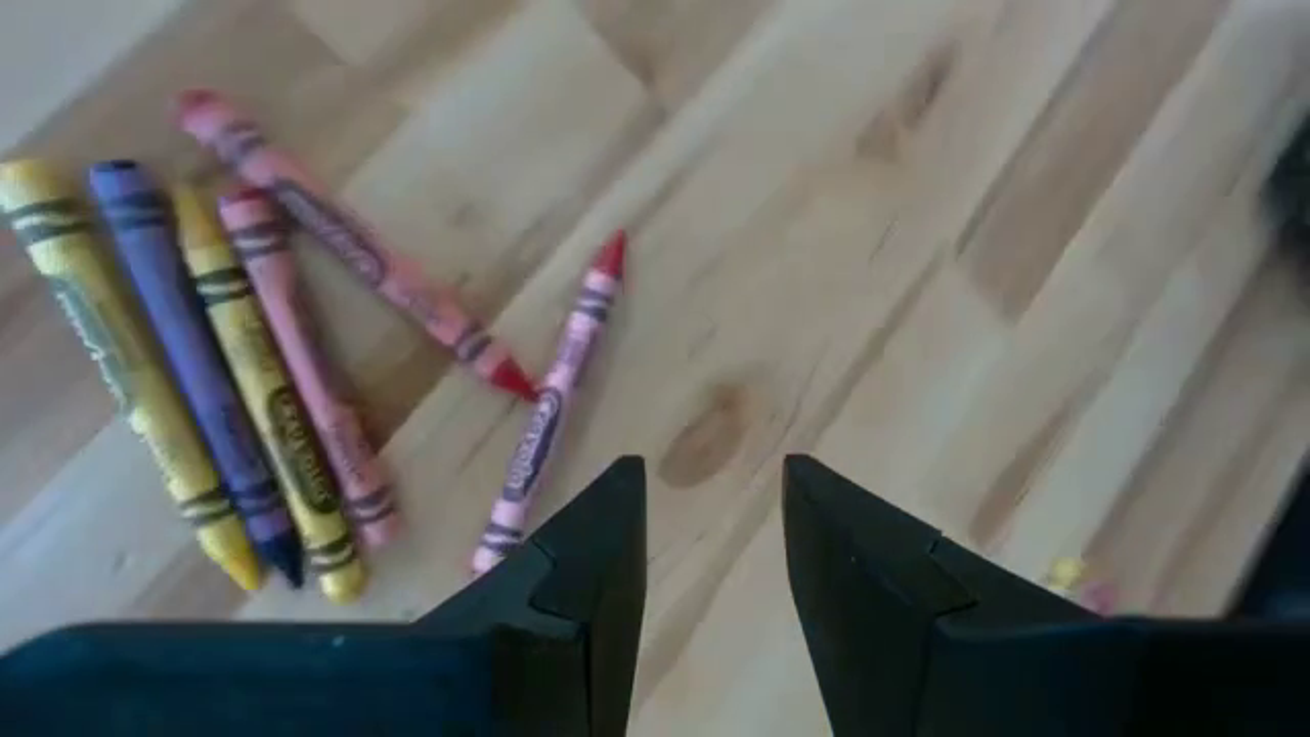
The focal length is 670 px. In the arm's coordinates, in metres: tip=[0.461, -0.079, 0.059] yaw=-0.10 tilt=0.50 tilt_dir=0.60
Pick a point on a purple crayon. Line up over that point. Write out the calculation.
Purple crayon: at (134, 205)
Where the gripper would land: (598, 439)
Error right in the image ~ -0.097 m
Error up in the image ~ 0.052 m
Image right, in the arm's axes = (cos(yaw), sin(yaw)) = (cos(-0.10), sin(-0.10)) = (0.995, -0.100)
Image up, in the arm's axes = (-sin(yaw), cos(yaw)) = (0.100, 0.995)
Move = error right * image right + error up * image up = -0.097 * (0.995, -0.100) + 0.052 * (0.100, 0.995) = (-0.091, 0.061) m
New position = tip + move = (0.461, -0.079) + (-0.091, 0.061) = (0.370, -0.018) m
Distance to move = sqrt((-0.091)**2 + 0.061**2) = 0.110 m
Lined up before moving (within 0.02 m)? 0.110 >= 0.02, so no
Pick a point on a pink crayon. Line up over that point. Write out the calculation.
Pink crayon: at (248, 213)
Where the gripper would land: (598, 439)
Error right in the image ~ -0.078 m
Error up in the image ~ 0.052 m
Image right, in the arm's axes = (cos(yaw), sin(yaw)) = (cos(-0.10), sin(-0.10)) = (0.995, -0.100)
Image up, in the arm's axes = (-sin(yaw), cos(yaw)) = (0.100, 0.995)
Move = error right * image right + error up * image up = -0.078 * (0.995, -0.100) + 0.052 * (0.100, 0.995) = (-0.072, 0.060) m
New position = tip + move = (0.461, -0.079) + (-0.072, 0.060) = (0.389, -0.019) m
Distance to move = sqrt((-0.072)**2 + 0.060**2) = 0.094 m
Lined up before moving (within 0.02 m)? 0.094 >= 0.02, so no
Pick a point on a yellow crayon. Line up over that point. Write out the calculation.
Yellow crayon: at (37, 201)
Where the gripper would land: (598, 439)
Error right in the image ~ -0.112 m
Error up in the image ~ 0.051 m
Image right, in the arm's axes = (cos(yaw), sin(yaw)) = (cos(-0.10), sin(-0.10)) = (0.995, -0.100)
Image up, in the arm's axes = (-sin(yaw), cos(yaw)) = (0.100, 0.995)
Move = error right * image right + error up * image up = -0.112 * (0.995, -0.100) + 0.051 * (0.100, 0.995) = (-0.106, 0.062) m
New position = tip + move = (0.461, -0.079) + (-0.106, 0.062) = (0.355, -0.017) m
Distance to move = sqrt((-0.106)**2 + 0.062**2) = 0.123 m
Lined up before moving (within 0.02 m)? 0.123 >= 0.02, so no
